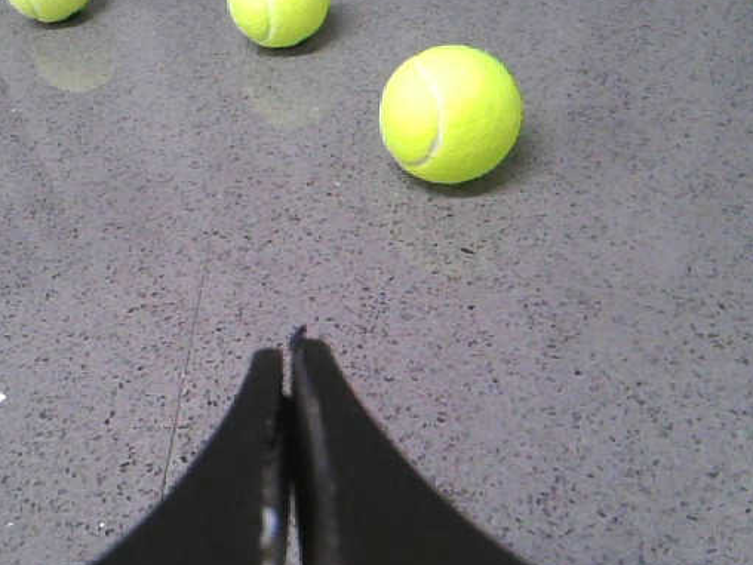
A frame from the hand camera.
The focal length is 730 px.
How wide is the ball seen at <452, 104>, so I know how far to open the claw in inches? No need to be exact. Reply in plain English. Probably around 3 inches.
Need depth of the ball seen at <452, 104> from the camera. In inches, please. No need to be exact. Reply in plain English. 13 inches, roughly.
